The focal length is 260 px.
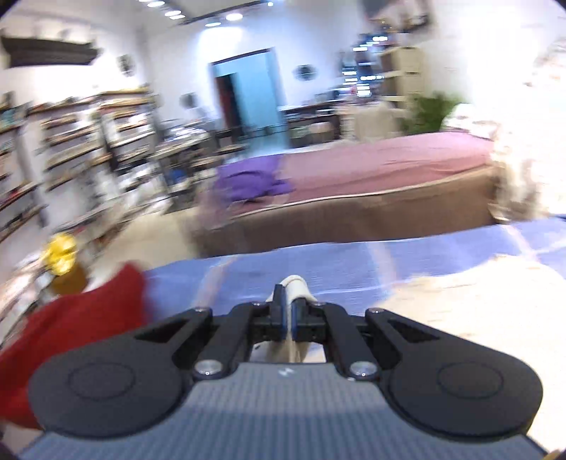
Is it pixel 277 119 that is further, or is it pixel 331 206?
pixel 277 119

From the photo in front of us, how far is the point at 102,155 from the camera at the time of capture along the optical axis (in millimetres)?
2844

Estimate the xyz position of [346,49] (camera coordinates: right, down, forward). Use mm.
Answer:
(1067, -3173, 3804)

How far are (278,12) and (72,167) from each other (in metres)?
4.256

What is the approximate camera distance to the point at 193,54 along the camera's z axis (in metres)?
3.990

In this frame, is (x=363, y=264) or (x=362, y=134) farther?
(x=362, y=134)

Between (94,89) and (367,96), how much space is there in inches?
154.61

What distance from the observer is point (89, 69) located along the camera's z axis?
241.6cm

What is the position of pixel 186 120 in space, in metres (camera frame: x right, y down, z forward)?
(-1.882, -2.046, 4.468)

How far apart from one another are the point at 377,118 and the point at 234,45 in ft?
11.518

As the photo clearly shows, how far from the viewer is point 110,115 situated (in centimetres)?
303.5

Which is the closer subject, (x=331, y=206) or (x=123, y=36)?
(x=331, y=206)

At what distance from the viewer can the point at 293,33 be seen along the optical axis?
386.1 cm

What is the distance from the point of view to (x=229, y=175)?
93.7cm

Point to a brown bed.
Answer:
(353, 197)

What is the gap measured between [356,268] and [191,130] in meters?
3.497

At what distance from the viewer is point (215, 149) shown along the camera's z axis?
3.661 m

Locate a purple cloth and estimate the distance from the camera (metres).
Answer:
[251, 180], 0.909 metres

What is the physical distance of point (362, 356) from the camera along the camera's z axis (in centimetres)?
6.4
